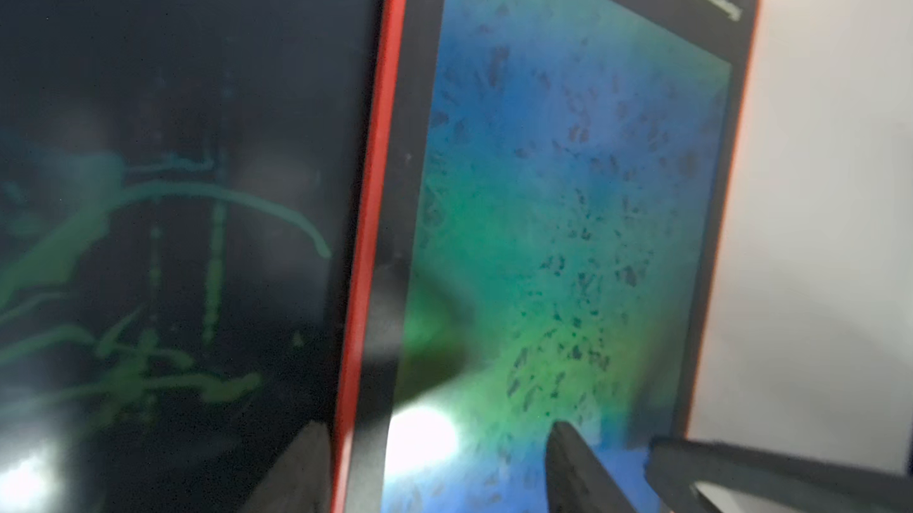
If x runs from the photo's left edge rightward, is the dark tablet @ (x=80, y=164)'s x minus the top writing tablet @ (x=574, y=196)'s x positive?
(A) yes (B) no
Answer: (B) no
In a left-right flipped copy of this picture, which side would the top writing tablet @ (x=574, y=196) be on relative to the dark tablet @ (x=80, y=164), right or left?
(A) right (B) left
Answer: (B) left
